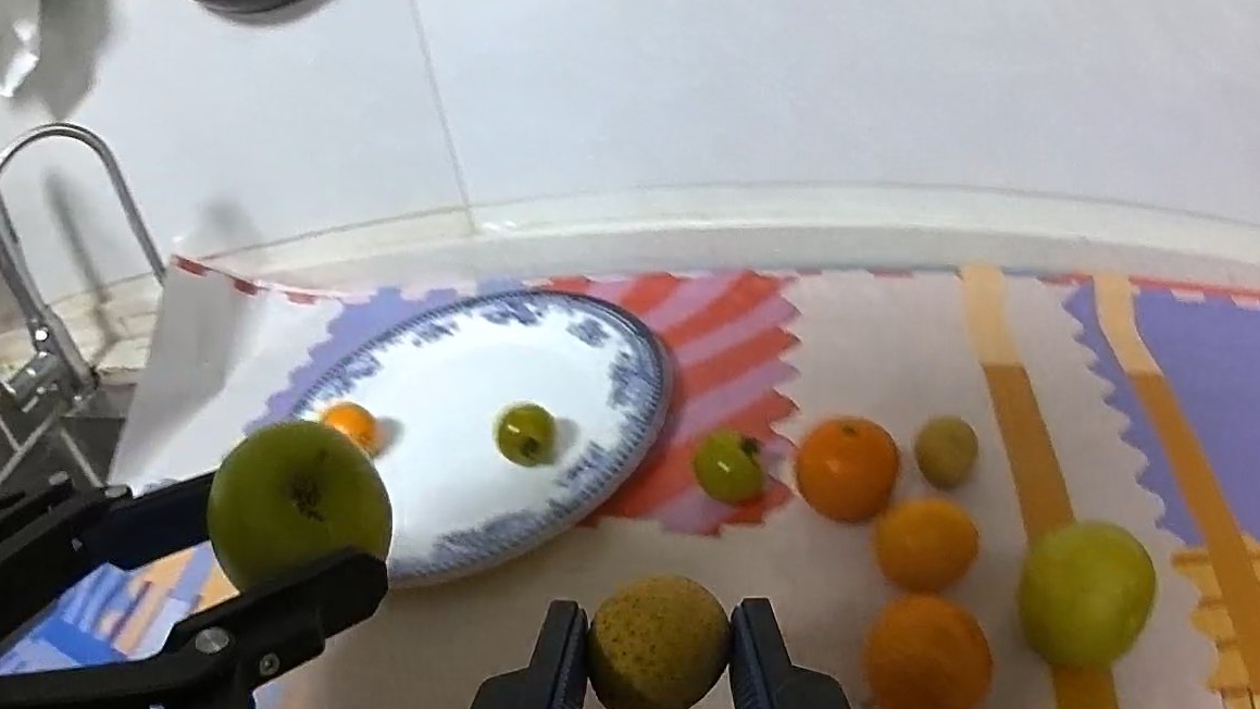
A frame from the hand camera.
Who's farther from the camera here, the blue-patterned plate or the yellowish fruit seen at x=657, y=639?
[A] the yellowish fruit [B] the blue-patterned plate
[B]
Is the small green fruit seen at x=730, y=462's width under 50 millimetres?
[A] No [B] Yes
[B]
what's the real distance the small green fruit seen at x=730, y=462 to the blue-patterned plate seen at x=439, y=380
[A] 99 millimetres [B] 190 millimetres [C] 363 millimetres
[B]
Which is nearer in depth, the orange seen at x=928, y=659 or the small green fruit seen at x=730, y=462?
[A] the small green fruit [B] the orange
[B]
